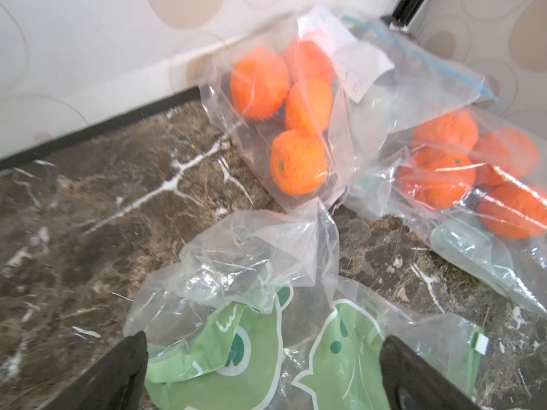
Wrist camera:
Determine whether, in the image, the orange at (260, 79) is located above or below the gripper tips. Above
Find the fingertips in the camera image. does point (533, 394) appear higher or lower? Lower
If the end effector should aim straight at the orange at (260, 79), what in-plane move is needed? Left 0.1 cm, up 9.2 cm
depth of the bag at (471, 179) Roughly 26.9 cm
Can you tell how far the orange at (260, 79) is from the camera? Roughly 26.5 cm
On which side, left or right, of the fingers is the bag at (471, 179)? Right
